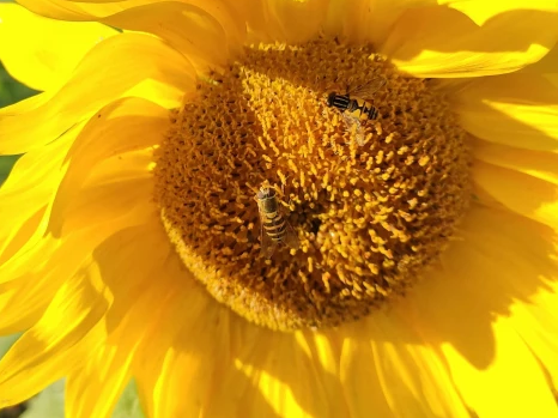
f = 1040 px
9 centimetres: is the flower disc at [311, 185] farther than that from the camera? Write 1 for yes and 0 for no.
1

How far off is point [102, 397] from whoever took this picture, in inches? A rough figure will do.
~9 inches.

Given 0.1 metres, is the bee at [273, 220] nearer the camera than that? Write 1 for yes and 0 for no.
0

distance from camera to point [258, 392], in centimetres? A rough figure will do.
~24 centimetres.

